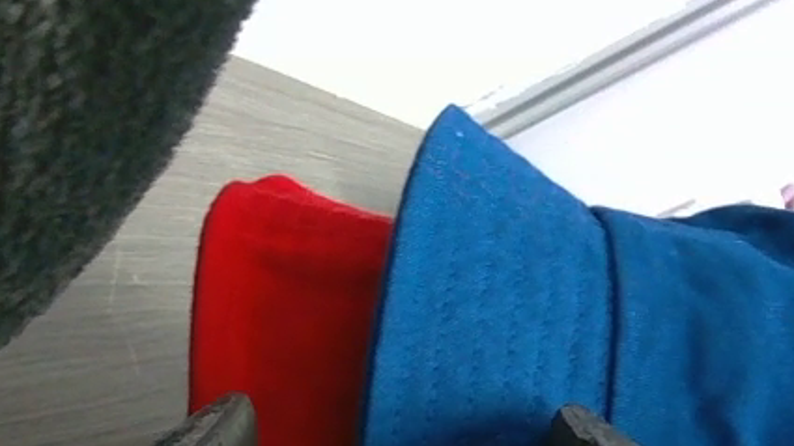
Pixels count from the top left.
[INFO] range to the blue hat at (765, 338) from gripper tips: 8 cm
